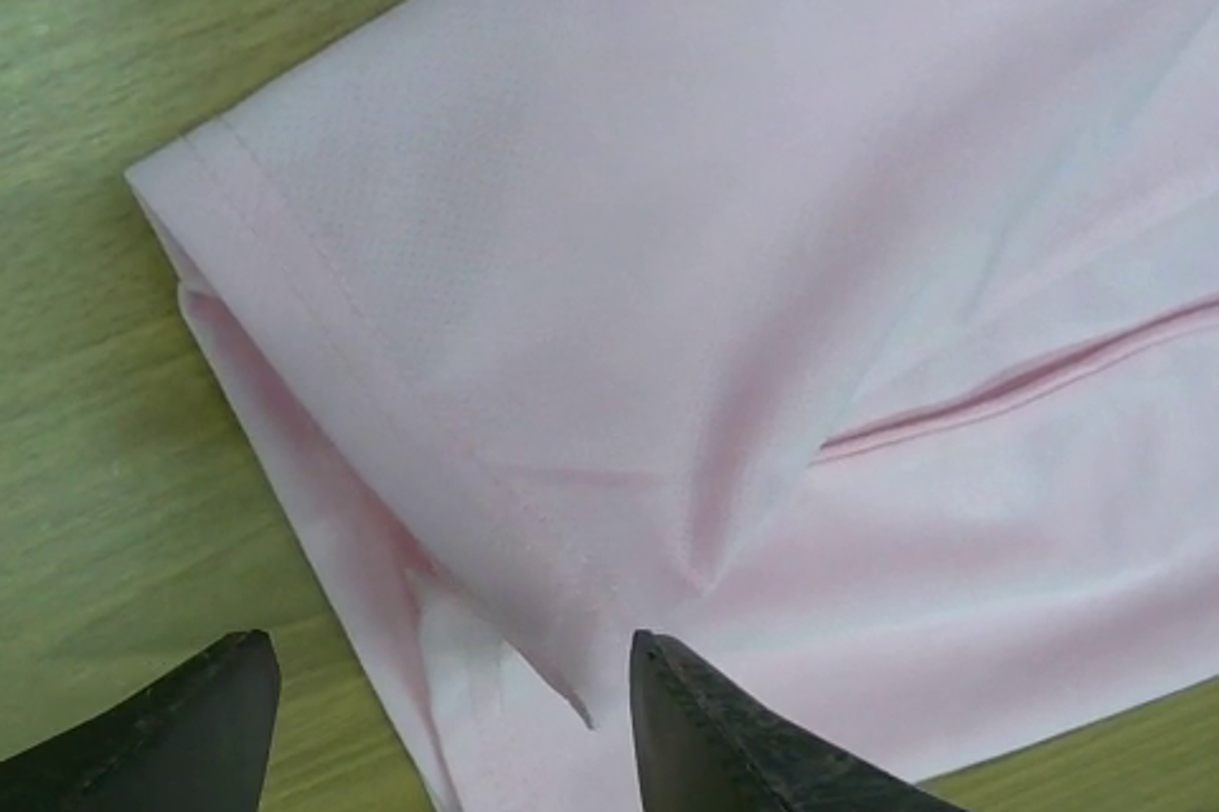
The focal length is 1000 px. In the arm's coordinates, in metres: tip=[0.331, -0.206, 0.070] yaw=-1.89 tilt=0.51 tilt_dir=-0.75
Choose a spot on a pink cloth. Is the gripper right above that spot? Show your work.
Pink cloth: at (796, 298)
Going straight down, the gripper lands at: (401, 521)
Gap right in the image: about 0.076 m
Gap up in the image: about 0.041 m
Image right, in the arm's axes = (cos(yaw), sin(yaw)) = (cos(-1.89), sin(-1.89)) = (-0.314, -0.949)
Image up, in the arm's axes = (-sin(yaw), cos(yaw)) = (0.949, -0.314)
Move = gap right * image right + gap up * image up = 0.076 * (-0.314, -0.949) + 0.041 * (0.949, -0.314) = (0.015, -0.085) m
New position = tip + move = (0.331, -0.206) + (0.015, -0.085) = (0.346, -0.291) m
Distance to move = sqrt(0.015^2 + (-0.085)^2) = 0.086 m
Lined up (within 0.02 m)? 0.086 >= 0.02, so no
